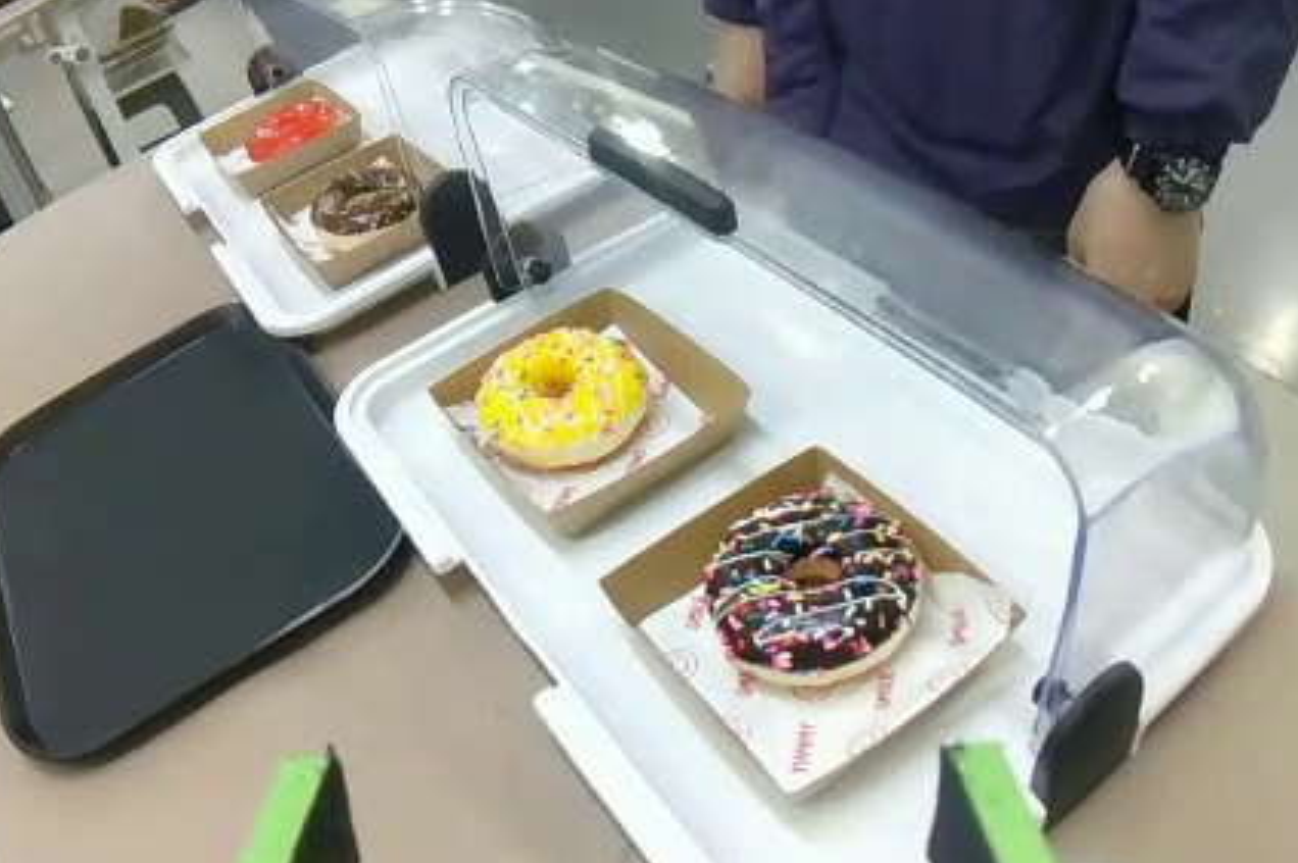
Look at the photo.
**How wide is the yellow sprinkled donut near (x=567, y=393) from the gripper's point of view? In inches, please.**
3.8 in

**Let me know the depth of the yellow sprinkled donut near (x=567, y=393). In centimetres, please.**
59.3 cm

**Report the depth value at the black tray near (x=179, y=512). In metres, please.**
0.648 m

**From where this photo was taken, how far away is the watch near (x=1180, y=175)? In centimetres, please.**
60.1 cm

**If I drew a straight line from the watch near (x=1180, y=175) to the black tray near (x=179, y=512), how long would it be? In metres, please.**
0.650 m

